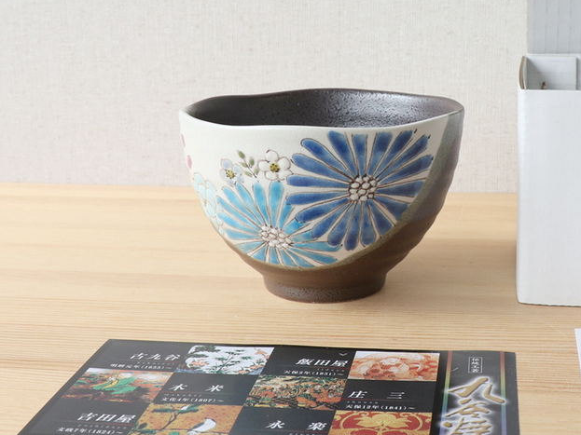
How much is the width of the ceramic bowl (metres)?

0.108 m

